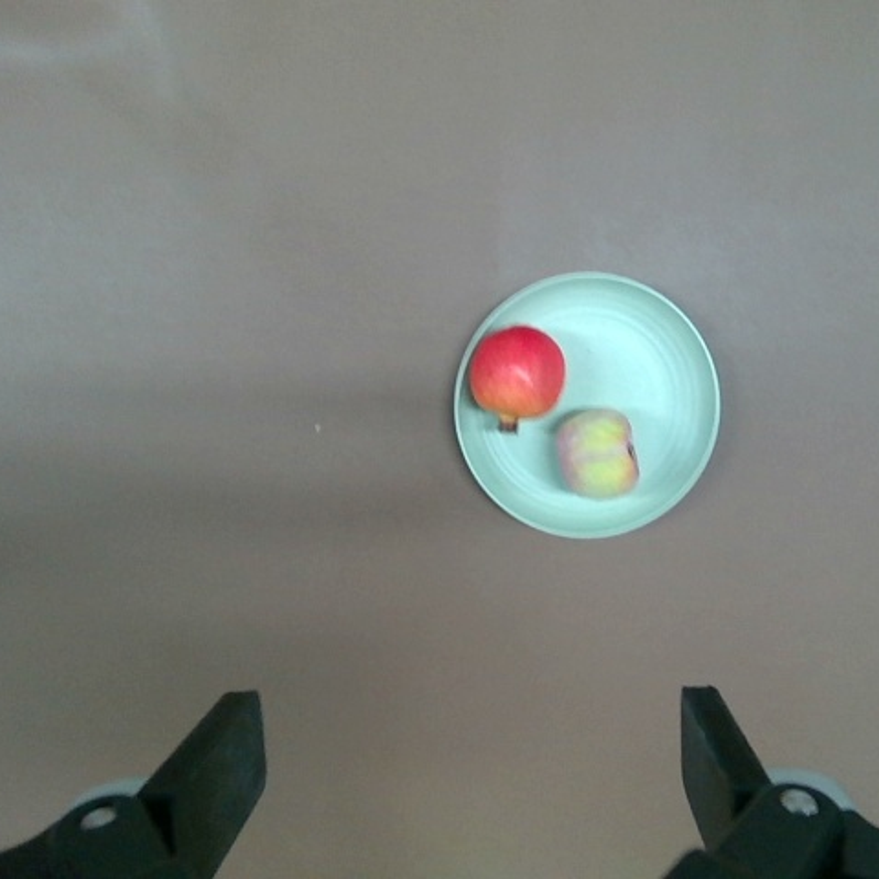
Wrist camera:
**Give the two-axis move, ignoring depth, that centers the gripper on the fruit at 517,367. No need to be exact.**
1 cm right, then 7 cm up

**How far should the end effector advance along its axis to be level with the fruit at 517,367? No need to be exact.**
approx. 40 cm

